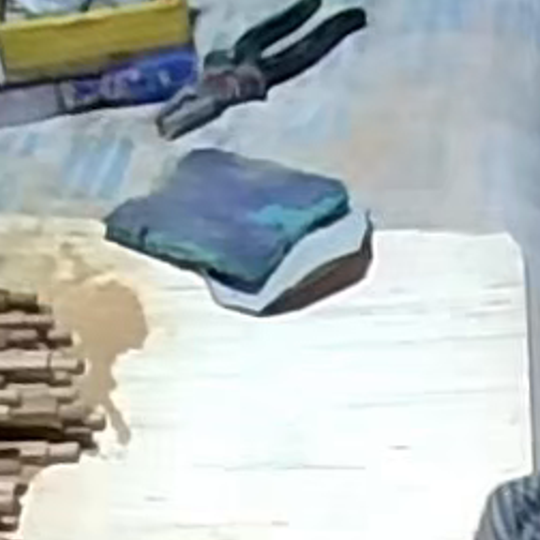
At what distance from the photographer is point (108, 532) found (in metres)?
0.621

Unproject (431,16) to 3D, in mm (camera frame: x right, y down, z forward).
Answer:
(119, -188, 914)

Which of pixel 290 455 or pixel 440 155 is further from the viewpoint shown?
pixel 440 155

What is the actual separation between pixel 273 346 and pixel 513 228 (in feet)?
0.549

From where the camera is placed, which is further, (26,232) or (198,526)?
(26,232)

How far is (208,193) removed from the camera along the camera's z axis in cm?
78.2

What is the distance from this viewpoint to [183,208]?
2.543 ft

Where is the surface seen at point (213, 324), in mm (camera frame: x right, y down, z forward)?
(-32, 31, 720)

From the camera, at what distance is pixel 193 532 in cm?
61.6

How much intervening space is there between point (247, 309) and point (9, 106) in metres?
0.273

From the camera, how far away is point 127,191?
2.687ft

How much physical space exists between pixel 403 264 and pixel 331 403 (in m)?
0.115

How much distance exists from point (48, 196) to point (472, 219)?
0.899 feet

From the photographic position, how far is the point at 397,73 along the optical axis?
87.9 cm

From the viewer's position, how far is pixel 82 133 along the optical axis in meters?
0.875

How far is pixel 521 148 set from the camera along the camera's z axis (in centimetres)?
81.2

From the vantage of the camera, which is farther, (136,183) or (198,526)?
(136,183)

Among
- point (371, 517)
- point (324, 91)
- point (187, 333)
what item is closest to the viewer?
point (371, 517)

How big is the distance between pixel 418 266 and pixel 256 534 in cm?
20.2

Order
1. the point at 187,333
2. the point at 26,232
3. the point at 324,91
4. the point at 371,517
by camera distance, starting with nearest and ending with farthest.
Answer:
the point at 371,517 < the point at 187,333 < the point at 26,232 < the point at 324,91

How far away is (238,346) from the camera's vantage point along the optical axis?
702 millimetres

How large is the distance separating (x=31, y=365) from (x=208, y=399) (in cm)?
9.5

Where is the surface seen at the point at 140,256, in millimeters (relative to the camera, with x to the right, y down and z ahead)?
(-78, -9, 766)
